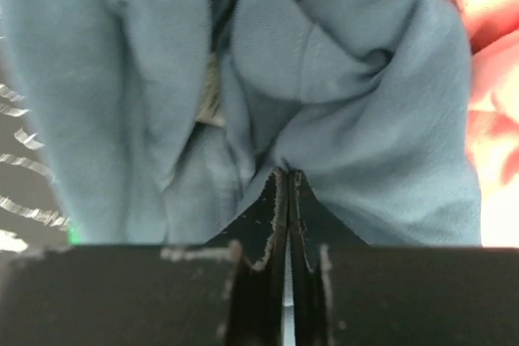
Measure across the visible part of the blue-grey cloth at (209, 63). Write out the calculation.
Physical size ~ 13.5 cm
Edges: (9, 63), (469, 63)
Size in the image = 469 - 9 = 460 px
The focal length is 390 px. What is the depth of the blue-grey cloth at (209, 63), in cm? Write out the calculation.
Depth = focal length * physical size / size in the image = 390 * 13.5 / 460 = 11.4 cm
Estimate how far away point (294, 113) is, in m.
0.144
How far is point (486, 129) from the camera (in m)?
0.130
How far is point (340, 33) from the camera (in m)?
0.125
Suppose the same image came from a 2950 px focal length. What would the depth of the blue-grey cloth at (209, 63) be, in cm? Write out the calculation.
Depth = focal length * physical size / size in the image = 2950 * 13.5 / 460 = 86.6 cm
